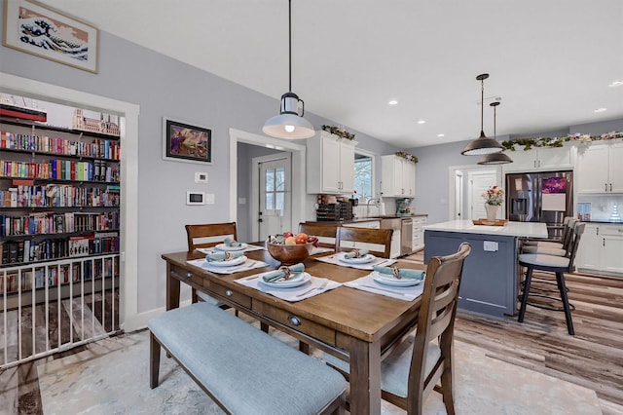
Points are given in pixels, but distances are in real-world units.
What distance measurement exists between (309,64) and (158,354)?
289cm

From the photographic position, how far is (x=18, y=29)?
199cm

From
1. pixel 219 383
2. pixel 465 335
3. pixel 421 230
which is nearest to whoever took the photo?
pixel 219 383

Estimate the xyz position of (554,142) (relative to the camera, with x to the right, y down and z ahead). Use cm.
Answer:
(428, -114, 483)

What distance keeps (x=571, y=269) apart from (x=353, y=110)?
3265 millimetres

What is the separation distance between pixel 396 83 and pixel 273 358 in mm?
3313

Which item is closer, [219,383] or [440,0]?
[219,383]

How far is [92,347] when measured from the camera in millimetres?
2275

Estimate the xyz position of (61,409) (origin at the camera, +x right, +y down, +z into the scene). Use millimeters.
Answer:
(-1428, 1155, 1568)

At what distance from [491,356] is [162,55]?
397 cm

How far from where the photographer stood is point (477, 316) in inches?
115

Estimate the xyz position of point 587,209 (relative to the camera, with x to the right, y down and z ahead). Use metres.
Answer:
(4.92, 0.04, 4.89)

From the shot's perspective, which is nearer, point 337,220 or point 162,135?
point 162,135

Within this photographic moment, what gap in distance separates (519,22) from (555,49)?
71 centimetres

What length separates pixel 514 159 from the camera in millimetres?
5305

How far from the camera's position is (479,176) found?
23.7 feet

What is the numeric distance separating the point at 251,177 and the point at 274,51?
2947 mm

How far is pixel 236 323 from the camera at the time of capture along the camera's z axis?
4.81ft

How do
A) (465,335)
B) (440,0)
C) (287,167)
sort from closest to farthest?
(440,0)
(465,335)
(287,167)

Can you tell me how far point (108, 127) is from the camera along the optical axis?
380 cm

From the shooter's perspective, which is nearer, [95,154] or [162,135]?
[162,135]

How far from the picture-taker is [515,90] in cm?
354

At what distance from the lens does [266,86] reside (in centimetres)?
347
